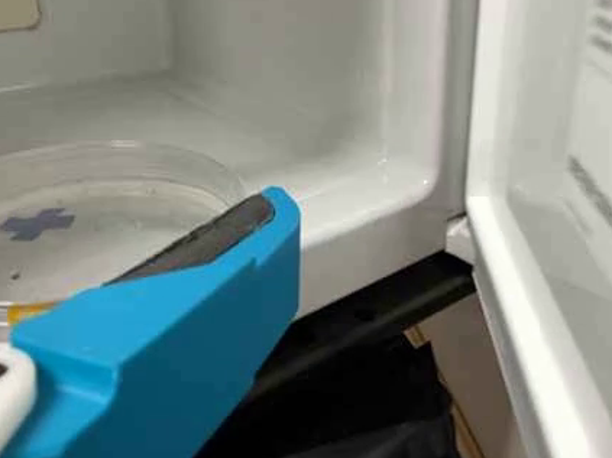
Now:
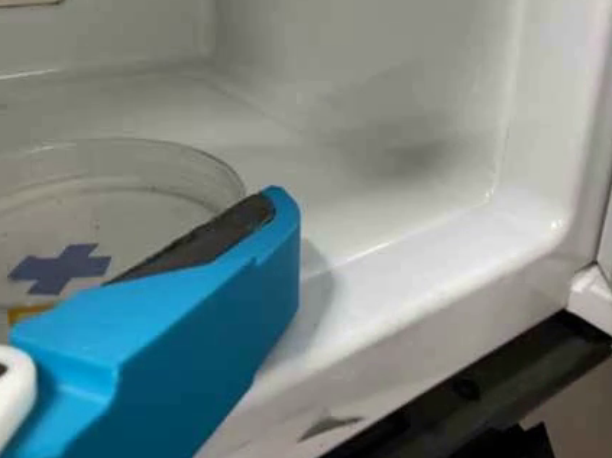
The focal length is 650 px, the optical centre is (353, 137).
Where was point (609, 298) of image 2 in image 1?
[469, 236]
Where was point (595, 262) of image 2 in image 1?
[462, 211]
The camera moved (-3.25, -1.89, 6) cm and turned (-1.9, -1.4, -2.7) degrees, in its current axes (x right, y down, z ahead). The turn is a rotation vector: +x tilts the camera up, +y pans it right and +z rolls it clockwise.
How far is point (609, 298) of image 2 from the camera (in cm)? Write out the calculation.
Same point in image 1: (469, 236)
Lens distortion: small
With the camera's turn undone = (469, 236) rotated by (1.9, 1.4, 2.7) degrees = (481, 220)
Disparity in x = 481 - 609 = -128 px
Pixels from centre = 481 - 353 = 128 px
Depth = (focal length × move right - pixels from centre × move ahead) / disparity = (650 × (-3.25) - 128 × 6) / (-128) = (-2112.5 - 768) / (-128) = -2880.5 / (-128) = 22.5 cm
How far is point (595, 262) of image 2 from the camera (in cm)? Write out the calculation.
Same point in image 1: (462, 211)
Lens distortion: small
With the camera's turn undone = (462, 211) rotated by (1.9, 1.4, 2.7) degrees = (475, 195)
Disparity in x = 475 - 595 = -120 px
Pixels from centre = 475 - 353 = 122 px
Depth = (focal length × move right - pixels from centre × move ahead) / disparity = (650 × (-3.25) - 122 × 6) / (-120) = (-2112.5 - 732) / (-120) = -2844.5 / (-120) = 23.7 cm
